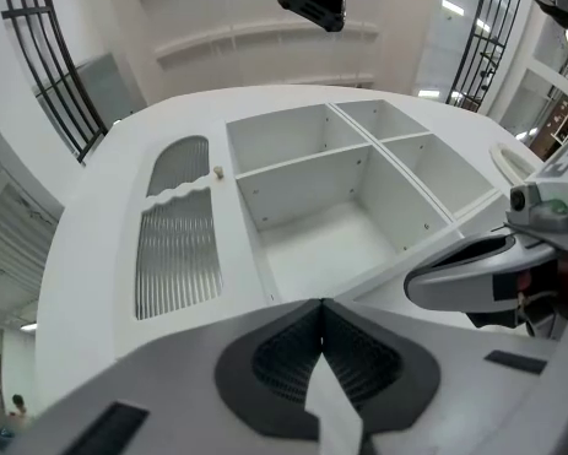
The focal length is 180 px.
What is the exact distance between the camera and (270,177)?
1.499ft

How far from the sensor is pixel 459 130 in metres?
0.899

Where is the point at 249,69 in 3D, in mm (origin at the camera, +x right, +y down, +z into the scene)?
(-838, -3246, 3112)

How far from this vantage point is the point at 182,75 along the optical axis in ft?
9.393

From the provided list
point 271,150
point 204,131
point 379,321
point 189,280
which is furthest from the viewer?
point 271,150

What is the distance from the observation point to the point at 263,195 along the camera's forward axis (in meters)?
0.499

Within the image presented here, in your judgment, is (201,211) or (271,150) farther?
(271,150)

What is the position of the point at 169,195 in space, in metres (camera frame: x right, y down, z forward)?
(-0.271, -0.071, 0.411)

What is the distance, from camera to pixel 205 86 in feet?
10.445

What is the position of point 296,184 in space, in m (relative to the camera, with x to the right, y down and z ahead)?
(0.033, -0.119, 0.506)

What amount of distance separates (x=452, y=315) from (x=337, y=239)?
0.445 metres

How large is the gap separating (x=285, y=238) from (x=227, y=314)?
1.192ft

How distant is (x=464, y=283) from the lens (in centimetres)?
8.2

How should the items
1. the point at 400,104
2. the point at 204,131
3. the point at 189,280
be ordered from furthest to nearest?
the point at 400,104 → the point at 204,131 → the point at 189,280

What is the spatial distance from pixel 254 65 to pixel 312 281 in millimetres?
4374

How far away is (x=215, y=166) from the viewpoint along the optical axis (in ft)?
1.465

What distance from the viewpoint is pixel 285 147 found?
746 millimetres

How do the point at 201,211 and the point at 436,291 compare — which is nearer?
the point at 436,291

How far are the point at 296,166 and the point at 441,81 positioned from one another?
6217mm

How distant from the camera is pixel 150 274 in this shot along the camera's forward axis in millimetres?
319

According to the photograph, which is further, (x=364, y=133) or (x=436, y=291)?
(x=364, y=133)

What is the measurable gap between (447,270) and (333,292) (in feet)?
0.653

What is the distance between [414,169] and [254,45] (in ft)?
13.516
